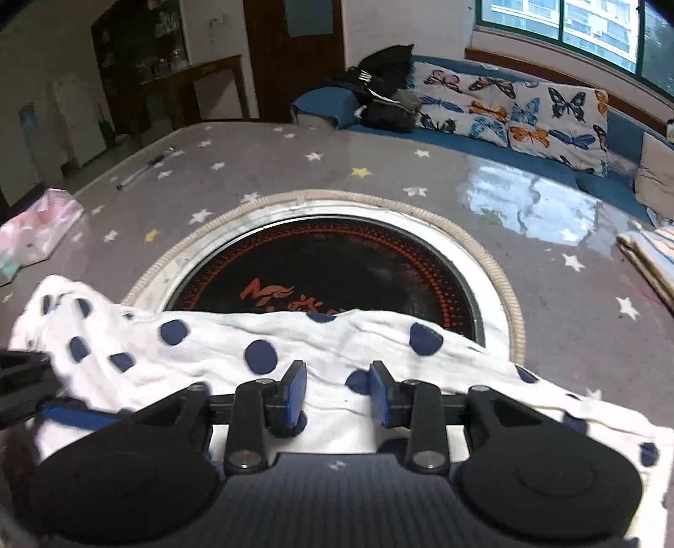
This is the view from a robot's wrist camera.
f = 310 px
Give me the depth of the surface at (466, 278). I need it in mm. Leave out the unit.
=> 232
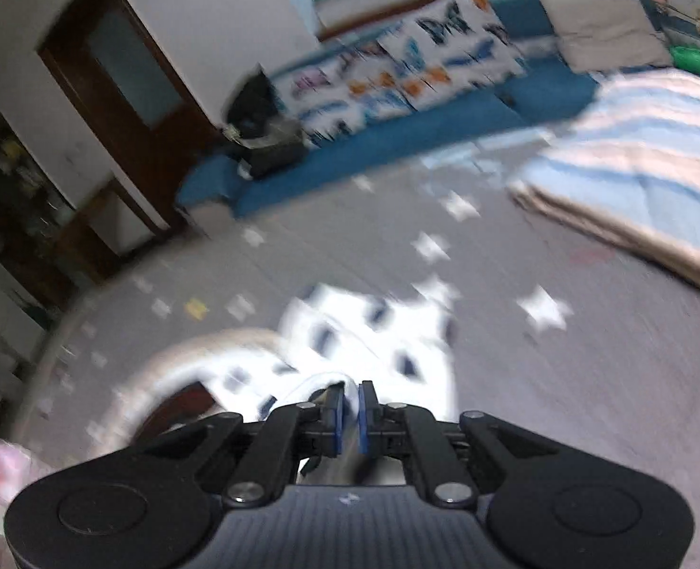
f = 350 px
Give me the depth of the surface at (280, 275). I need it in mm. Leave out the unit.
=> 319
